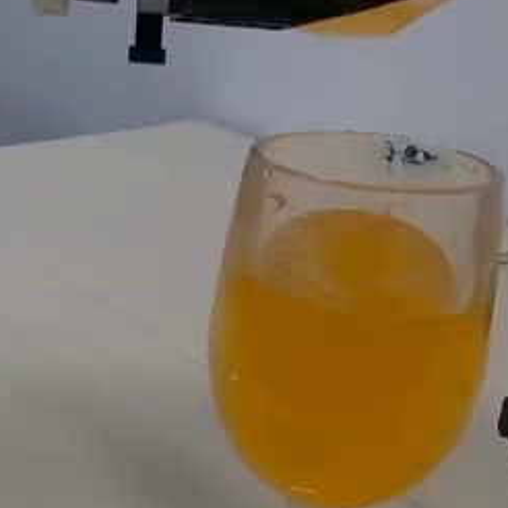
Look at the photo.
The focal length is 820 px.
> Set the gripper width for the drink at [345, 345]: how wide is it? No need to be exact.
About 7 centimetres, judging by the image.
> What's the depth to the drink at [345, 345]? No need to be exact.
18 centimetres, roughly.
